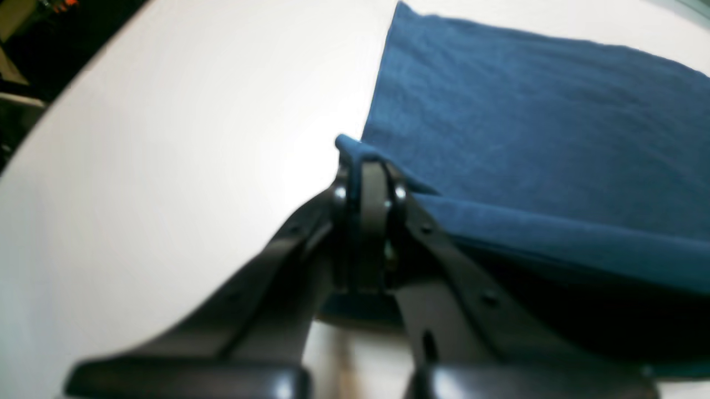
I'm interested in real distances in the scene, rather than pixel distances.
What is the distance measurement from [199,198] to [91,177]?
3.75 inches

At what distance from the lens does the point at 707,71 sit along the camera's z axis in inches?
12.94

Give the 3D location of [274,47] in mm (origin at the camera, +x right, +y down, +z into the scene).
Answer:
(-93, -167, 323)

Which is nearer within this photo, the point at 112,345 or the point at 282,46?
the point at 112,345

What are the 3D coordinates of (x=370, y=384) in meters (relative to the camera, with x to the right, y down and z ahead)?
(0.005, 0.104, 0.171)

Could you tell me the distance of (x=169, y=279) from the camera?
8.04 inches

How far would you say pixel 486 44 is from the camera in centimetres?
33.2

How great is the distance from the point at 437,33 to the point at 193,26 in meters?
0.268

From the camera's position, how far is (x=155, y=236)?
0.221 m

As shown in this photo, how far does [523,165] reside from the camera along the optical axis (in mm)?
251

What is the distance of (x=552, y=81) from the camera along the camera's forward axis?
30.5cm

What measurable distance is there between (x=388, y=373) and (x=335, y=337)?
0.119 ft

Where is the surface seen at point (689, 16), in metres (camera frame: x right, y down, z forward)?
(0.433, -0.246, 0.383)

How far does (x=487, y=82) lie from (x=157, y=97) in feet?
1.052

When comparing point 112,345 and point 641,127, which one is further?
point 641,127

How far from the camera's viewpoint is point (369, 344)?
17.9 centimetres

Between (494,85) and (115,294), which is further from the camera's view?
(494,85)

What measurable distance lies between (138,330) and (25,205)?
0.154m

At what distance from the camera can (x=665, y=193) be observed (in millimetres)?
240

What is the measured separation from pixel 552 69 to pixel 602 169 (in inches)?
5.10

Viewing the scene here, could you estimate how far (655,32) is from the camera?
0.363 meters
